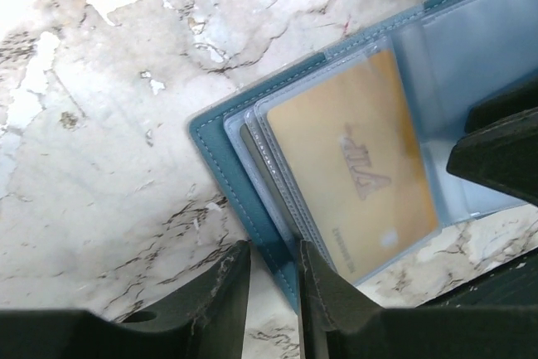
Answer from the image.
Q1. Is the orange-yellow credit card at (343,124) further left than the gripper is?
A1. no

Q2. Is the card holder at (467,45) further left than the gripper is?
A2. no

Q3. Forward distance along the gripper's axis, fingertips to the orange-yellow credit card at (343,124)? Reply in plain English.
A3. In the gripper's forward direction, the gap from the tips to the orange-yellow credit card at (343,124) measures 3.2 centimeters.

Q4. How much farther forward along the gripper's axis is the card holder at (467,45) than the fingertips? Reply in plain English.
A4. Looking down the gripper's axis, the fingertips are behind the card holder at (467,45) by 5.3 centimeters.

